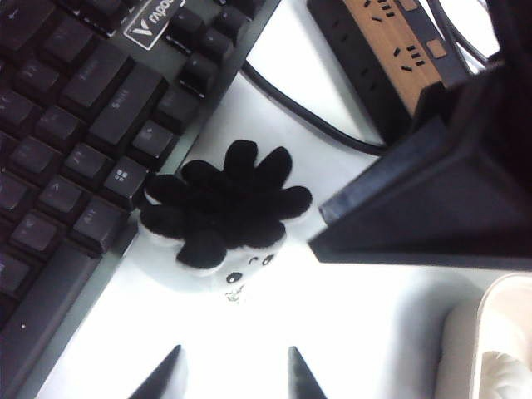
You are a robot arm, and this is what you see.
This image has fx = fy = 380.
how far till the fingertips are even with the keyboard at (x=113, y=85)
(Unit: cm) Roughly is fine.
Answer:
12 centimetres
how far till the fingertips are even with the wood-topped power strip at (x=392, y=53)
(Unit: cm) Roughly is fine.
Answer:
22 centimetres
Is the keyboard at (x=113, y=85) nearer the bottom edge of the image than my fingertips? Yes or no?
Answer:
no
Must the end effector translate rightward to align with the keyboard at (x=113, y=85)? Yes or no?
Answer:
no
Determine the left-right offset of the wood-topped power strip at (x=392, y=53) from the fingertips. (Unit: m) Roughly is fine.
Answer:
right by 0.09 metres
